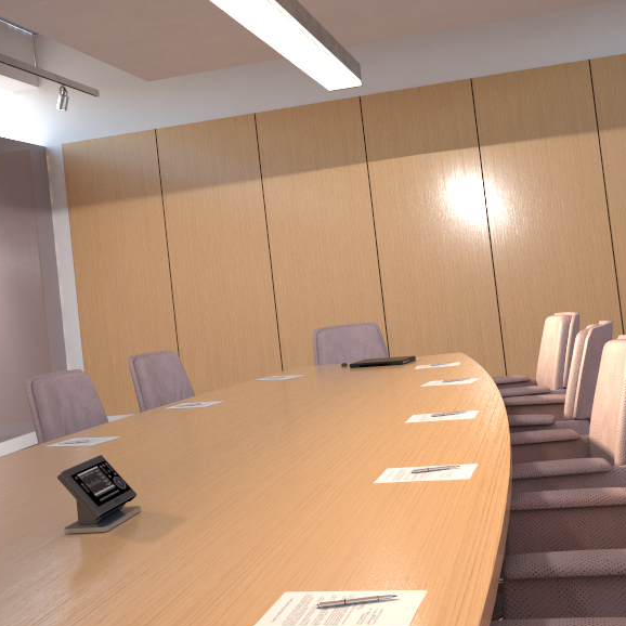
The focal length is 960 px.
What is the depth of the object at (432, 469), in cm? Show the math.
Edge pixels: (410, 471), (459, 466)
True size ≈ 12.2 cm
Size in pixels = √((459 − 410)² + (471 − 466)²) = 49 px
Distance = focal length × true size / size in pixels = 960 × 12.2 / 49 = 239.0 cm
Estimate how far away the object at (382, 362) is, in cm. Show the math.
Edge pixels: (349, 363), (415, 359)
True size ≈ 37.9 cm
Size in pixels = √((415 − 349)² + (363 − 359)²) = 66 px
Distance = focal length × true size / size in pixels = 960 × 37.9 / 66 = 551.3 cm
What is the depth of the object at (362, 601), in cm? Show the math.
Edge pixels: (316, 604), (397, 597)
True size ≈ 12.2 cm
Size in pixels = √((397 − 316)² + (604 − 597)²) = 81 px
Distance = focal length × true size / size in pixels = 960 × 12.2 / 81 = 144.6 cm
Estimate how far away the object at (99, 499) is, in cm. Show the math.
Edge pixels: (65, 528), (133, 498)
True size ≈ 17.0 cm
Size in pixels = √((133 − 65)² + (528 − 498)²) = 74 px
Distance = focal length × true size / size in pixels = 960 × 17.0 / 74 = 220.5 cm
